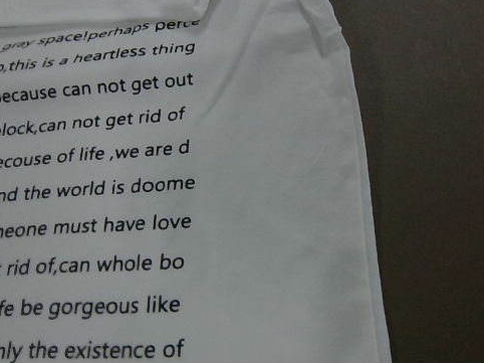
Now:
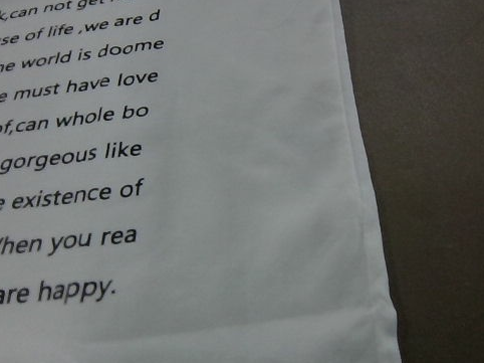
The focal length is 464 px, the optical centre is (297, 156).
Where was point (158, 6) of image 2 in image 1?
[187, 135]
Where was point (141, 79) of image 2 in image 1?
[175, 224]
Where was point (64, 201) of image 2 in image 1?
[110, 355]
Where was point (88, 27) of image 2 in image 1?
[119, 153]
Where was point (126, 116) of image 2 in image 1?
[162, 266]
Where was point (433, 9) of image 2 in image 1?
[457, 169]
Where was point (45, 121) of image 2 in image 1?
[86, 262]
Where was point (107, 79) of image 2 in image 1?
[143, 222]
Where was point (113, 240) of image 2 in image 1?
out of view
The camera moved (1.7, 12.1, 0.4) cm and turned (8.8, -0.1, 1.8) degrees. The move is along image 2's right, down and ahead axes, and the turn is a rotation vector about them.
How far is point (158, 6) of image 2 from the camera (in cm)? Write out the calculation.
Match in image 1: (187, 135)
Lens distortion: small
Corrected for the turn = (187, 135) rotated by (-8.8, 0.1, -1.8) degrees = (188, 210)
Parallax in y = 210 - 6 = 204 px
Pixels from centre = 210 - 156 = 54 px
Depth = (focal length * move down - pixels from centre * move ahead) / parallax = (464 * 12.1 - 54 * 0.4) / 204 = (5614.4 - 21.6) / 204 = 5592.8 / 204 = 27.4 cm
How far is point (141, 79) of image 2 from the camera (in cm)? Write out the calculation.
Match in image 1: (175, 224)
Lens distortion: small
Corrected for the turn = (175, 224) rotated by (-8.8, 0.1, -1.8) degrees = (175, 303)
Parallax in y = 303 - 79 = 224 px
Pixels from centre = 303 - 156 = 147 px
Depth = (focal length * move down - pixels from centre * move ahead) / parallax = (464 * 12.1 - 147 * 0.4) / 224 = (5614.4 - 58.8) / 224 = 5555.6 / 224 = 24.8 cm
